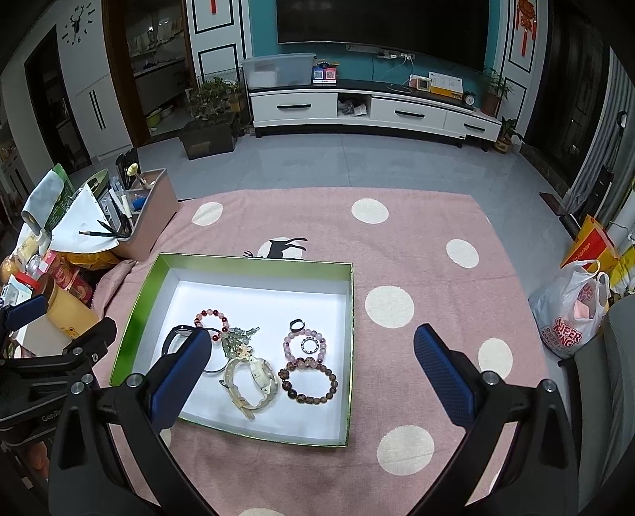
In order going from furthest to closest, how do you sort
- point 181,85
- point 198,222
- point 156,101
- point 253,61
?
point 181,85 > point 156,101 > point 253,61 > point 198,222

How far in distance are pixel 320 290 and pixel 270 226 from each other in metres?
0.169

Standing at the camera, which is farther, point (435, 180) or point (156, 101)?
point (156, 101)

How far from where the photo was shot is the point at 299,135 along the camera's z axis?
5.487 ft

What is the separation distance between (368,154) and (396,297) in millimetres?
1392

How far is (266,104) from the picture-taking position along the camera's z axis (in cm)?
143.8

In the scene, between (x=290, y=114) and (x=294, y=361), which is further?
(x=290, y=114)

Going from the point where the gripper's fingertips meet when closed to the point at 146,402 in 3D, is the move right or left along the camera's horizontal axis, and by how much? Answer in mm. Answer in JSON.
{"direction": "left", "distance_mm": 56}

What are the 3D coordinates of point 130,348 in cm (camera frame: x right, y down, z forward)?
(-23.8, 11.7, 23.4)

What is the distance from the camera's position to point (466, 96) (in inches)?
55.13

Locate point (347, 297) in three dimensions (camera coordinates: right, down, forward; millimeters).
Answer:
(46, 55, 329)

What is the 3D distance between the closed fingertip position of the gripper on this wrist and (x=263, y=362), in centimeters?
16.4

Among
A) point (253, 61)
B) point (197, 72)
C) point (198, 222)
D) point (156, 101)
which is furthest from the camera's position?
point (156, 101)

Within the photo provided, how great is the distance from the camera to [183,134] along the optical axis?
139.1cm

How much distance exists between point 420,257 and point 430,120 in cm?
167.6

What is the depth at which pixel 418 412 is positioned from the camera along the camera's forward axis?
0.239 metres

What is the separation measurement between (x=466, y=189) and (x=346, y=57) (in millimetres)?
1324

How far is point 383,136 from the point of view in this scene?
168.4cm

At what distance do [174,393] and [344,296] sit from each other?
29.1 cm

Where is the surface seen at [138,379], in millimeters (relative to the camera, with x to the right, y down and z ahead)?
(-62, 43, 61)

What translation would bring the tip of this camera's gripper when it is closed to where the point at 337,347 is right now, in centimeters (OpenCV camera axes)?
(2.9, 7.9, 17.0)

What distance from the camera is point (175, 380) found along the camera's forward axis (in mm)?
72

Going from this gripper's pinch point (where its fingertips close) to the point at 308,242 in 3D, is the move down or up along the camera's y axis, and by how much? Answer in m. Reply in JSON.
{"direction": "up", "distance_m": 0.063}

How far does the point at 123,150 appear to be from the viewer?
1.872m

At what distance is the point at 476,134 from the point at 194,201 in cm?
213.4

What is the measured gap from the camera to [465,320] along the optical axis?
31.3 centimetres
